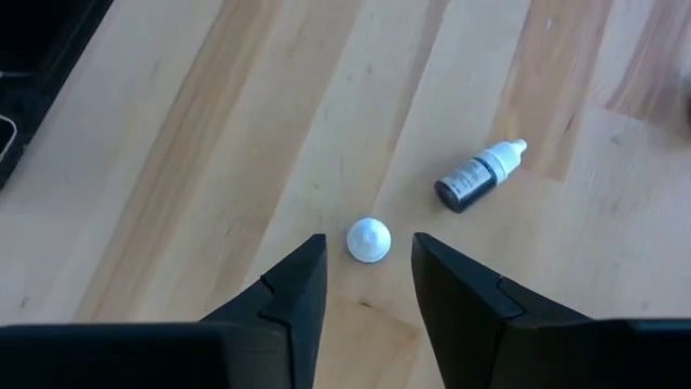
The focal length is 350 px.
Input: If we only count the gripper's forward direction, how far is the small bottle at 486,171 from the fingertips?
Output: approx. 6.0 centimeters
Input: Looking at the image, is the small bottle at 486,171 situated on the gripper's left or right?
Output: right
